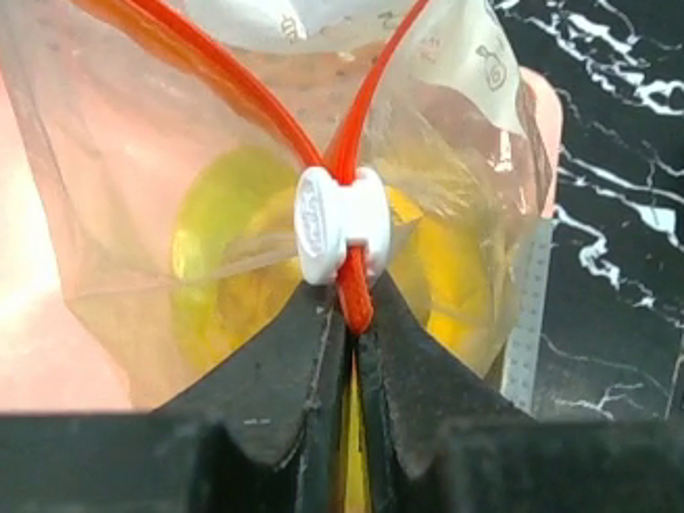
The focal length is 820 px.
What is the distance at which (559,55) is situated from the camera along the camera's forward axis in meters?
0.431

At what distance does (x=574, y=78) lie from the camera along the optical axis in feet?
1.395

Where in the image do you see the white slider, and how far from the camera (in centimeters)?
(340, 226), 11.0 centimeters

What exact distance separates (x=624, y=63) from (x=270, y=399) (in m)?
0.402

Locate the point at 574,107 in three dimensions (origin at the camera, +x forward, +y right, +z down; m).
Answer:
(0.418, 0.121, -0.078)

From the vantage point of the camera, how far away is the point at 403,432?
0.075 m

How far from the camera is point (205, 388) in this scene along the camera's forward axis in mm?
89

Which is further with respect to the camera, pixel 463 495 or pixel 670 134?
pixel 670 134

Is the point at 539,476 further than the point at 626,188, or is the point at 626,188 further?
the point at 626,188

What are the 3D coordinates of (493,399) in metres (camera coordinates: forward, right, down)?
(0.086, 0.016, 0.015)

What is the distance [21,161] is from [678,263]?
1.011ft

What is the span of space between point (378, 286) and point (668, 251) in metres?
0.304

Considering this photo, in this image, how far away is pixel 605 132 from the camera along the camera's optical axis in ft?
1.355

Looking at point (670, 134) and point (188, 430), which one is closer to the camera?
point (188, 430)

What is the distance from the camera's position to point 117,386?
33.3cm

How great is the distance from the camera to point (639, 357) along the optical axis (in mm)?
365

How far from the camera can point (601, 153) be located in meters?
0.407

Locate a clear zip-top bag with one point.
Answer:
(190, 42)

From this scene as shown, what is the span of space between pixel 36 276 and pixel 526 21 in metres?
0.282
